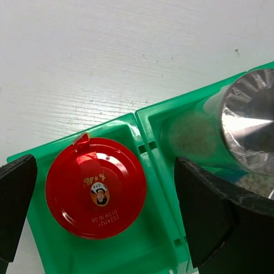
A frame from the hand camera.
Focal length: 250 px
[request] In this image, how far are the gripper's fingertips from the red lid located at (95,187) (centimetres)? Leave out the unit.
[reply] 2.0
